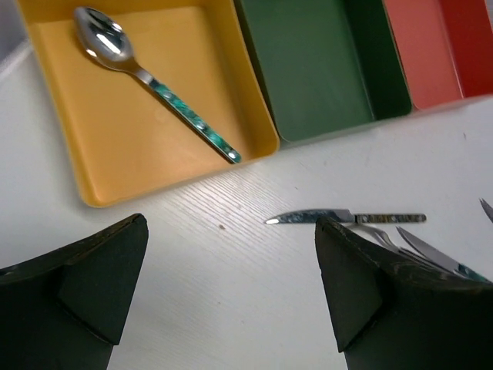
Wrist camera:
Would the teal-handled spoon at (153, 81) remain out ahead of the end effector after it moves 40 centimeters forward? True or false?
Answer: false
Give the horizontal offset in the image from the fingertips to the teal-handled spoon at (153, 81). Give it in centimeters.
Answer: left by 8.6 centimeters
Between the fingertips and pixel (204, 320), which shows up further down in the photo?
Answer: pixel (204, 320)
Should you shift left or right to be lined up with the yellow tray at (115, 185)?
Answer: left
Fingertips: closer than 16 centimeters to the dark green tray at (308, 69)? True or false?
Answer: false
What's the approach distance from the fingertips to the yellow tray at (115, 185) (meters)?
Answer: around 0.108 meters
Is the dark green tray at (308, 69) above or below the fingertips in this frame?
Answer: above
